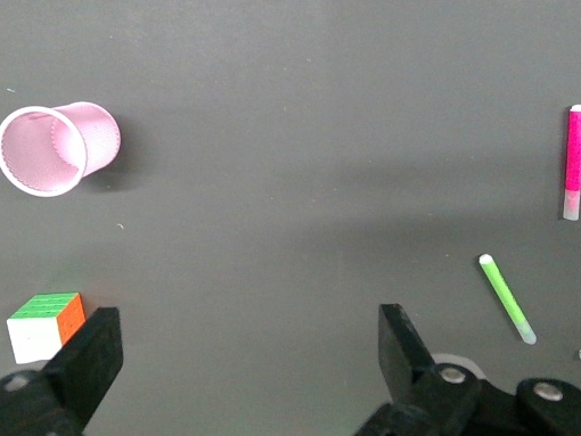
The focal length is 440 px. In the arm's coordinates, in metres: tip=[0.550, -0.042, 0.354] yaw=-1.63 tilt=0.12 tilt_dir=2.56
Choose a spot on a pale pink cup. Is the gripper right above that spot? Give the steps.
Pale pink cup: at (54, 148)
Going straight down, the gripper lands at: (288, 163)
Gap right in the image ~ -0.269 m
Gap up in the image ~ 0.025 m
Image right, in the arm's axes = (cos(yaw), sin(yaw)) = (cos(-1.63), sin(-1.63)) = (-0.059, -0.998)
Image up, in the arm's axes = (-sin(yaw), cos(yaw)) = (0.998, -0.059)
Move = gap right * image right + gap up * image up = -0.269 * (-0.059, -0.998) + 0.025 * (0.998, -0.059) = (0.041, 0.267) m
New position = tip + move = (0.550, -0.042) + (0.041, 0.267) = (0.591, 0.225) m
Distance to move = sqrt(0.041**2 + 0.267**2) = 0.270 m
Lined up (within 0.02 m)? 0.270 >= 0.02, so no
